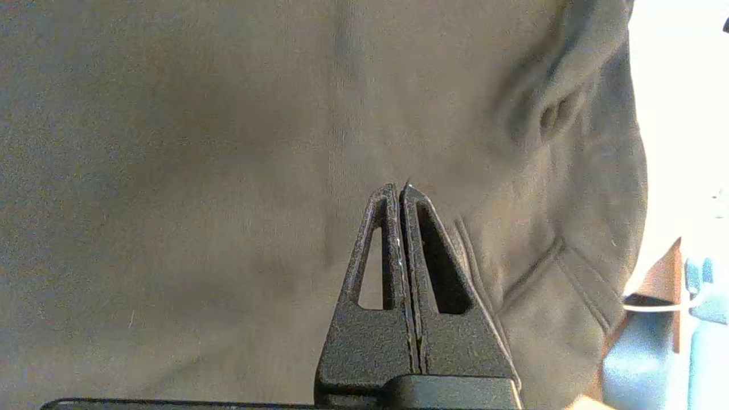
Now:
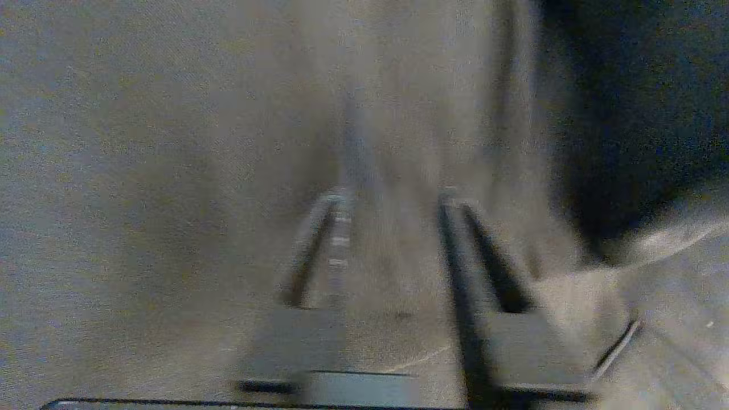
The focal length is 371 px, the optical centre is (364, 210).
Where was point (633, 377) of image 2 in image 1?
[554, 285]
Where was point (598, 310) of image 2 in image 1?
[532, 229]
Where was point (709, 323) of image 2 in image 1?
[612, 244]
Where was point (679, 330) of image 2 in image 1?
[590, 249]
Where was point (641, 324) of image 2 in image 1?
[563, 244]
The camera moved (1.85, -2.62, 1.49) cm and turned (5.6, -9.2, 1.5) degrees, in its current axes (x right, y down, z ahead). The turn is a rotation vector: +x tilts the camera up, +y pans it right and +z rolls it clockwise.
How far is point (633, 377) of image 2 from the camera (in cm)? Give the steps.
Same point in image 1: (554, 285)
Lens distortion: small
Without the rotation = (554, 285) rotated by (-5.6, 9.2, -1.5) degrees = (646, 327)
Shift in y = 327 - 377 = -50 px
Pixels from centre = 327 - 210 = 117 px
Depth = (focal length * move down - pixels from centre * move ahead) / shift = (371 * (-2.62) - 117 * 1.49) / (-50) = (-972.02 - 174.33) / (-50) = -1146.35 / (-50) = 22.9 cm
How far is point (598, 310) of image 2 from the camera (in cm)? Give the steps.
Same point in image 1: (532, 229)
Lens distortion: small
Without the rotation = (532, 229) rotated by (-5.6, 9.2, -1.5) degrees = (613, 264)
Shift in y = 264 - 310 = -46 px
Pixels from centre = 264 - 210 = 54 px
Depth = (focal length * move down - pixels from centre * move ahead) / shift = (371 * (-2.62) - 54 * 1.49) / (-46) = (-972.02 - 80.46) / (-46) = -1052.48 / (-46) = 22.9 cm
